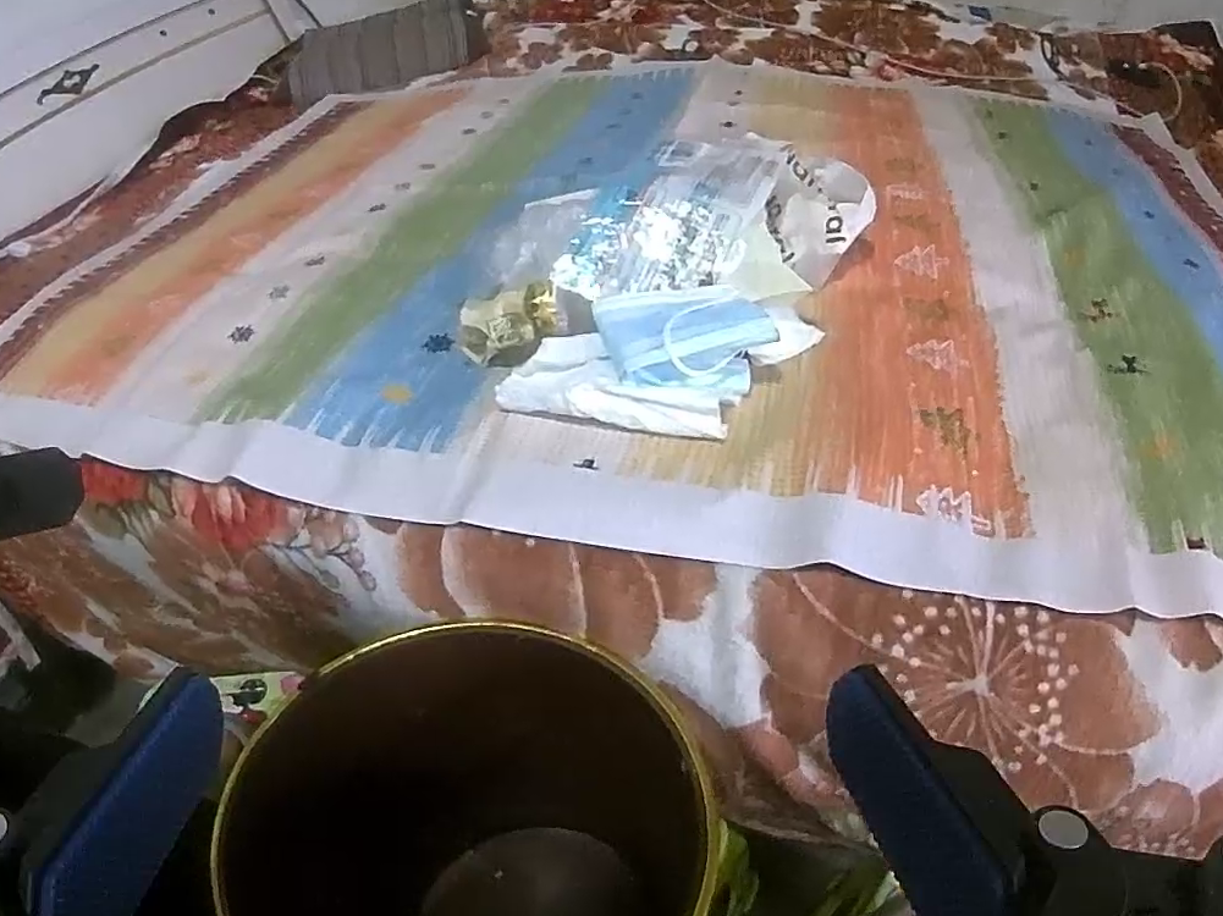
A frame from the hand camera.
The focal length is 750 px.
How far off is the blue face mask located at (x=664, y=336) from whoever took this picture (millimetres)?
It's roughly 393 millimetres from the lens.
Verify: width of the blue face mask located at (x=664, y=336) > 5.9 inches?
no
